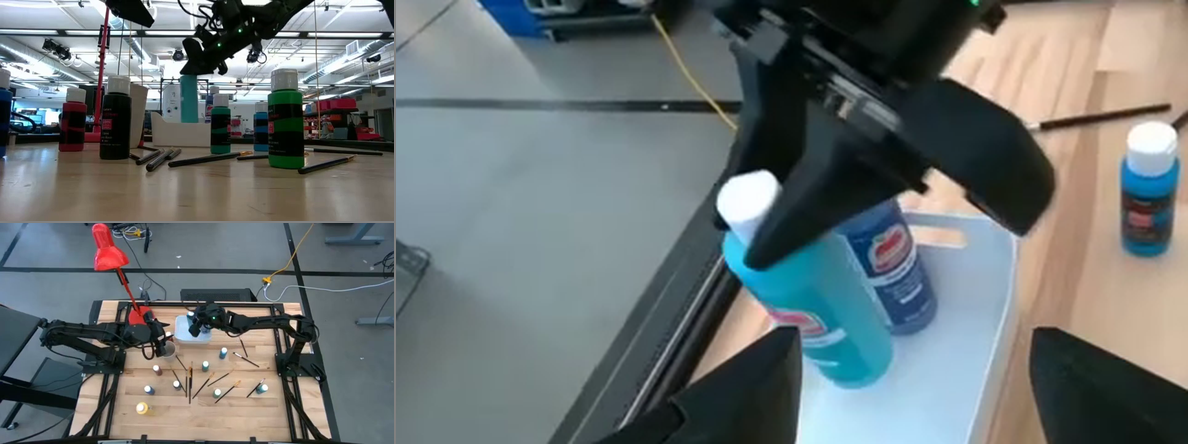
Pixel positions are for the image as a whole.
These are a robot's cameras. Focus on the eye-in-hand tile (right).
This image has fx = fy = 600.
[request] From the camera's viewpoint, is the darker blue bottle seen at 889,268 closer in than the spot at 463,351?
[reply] Yes.
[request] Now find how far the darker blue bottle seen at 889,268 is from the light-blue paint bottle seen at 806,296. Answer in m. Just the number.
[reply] 0.11
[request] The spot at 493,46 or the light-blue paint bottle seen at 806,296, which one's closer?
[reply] light-blue paint bottle seen at 806,296
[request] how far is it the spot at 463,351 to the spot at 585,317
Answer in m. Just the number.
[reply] 0.47
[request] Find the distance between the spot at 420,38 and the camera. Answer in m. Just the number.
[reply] 4.32
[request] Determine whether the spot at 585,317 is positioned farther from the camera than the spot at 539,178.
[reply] No.
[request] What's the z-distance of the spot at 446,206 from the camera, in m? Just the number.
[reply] 2.76
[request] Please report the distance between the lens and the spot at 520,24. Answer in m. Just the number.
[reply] 3.56
